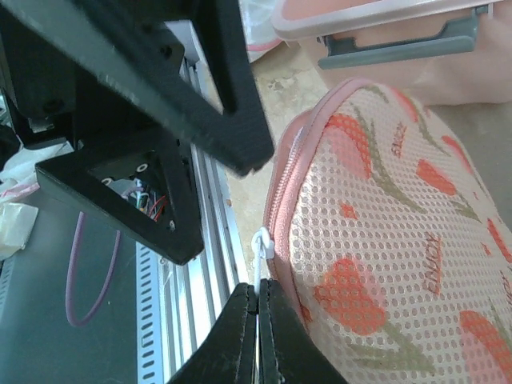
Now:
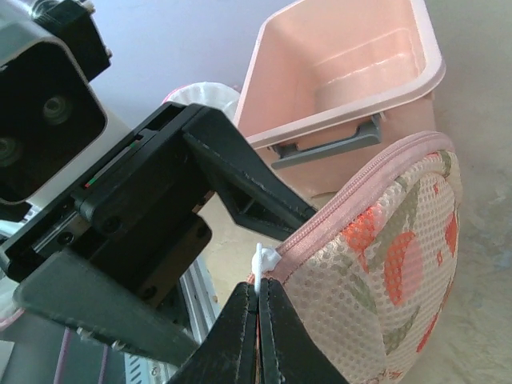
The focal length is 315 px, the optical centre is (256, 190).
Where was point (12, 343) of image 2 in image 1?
[36, 209]
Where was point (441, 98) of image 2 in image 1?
out of view
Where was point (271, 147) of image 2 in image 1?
[322, 39]
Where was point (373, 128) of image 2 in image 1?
[469, 27]
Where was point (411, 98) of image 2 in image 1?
out of view
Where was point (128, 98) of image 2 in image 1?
out of view
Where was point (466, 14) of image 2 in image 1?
out of view
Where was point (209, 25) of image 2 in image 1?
out of view
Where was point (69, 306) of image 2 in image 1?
moved
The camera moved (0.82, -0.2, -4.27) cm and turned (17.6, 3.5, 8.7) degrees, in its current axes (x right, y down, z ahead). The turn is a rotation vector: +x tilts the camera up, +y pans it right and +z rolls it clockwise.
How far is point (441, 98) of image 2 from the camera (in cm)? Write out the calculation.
In image 1: out of view, so can't triangulate
Estimated depth: about 40.7 cm
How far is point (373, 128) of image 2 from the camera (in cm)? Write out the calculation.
In image 1: (469, 27)
Lens distortion: small
Corrected for the turn = (469, 27) rotated by (-17.6, -3.5, -8.7) degrees = (405, 115)
Parallax in x = 405 - 373 = 32 px
Pixels from centre = 405 - 256 = 149 px
Depth = (focal length * move right - pixels from centre * move ahead) / parallax = (315 * 0.82 - 149 * (-4.27)) / 32 = (258.3 - (-636.23)) / 32 = 894.53 / 32 = 28.0 cm
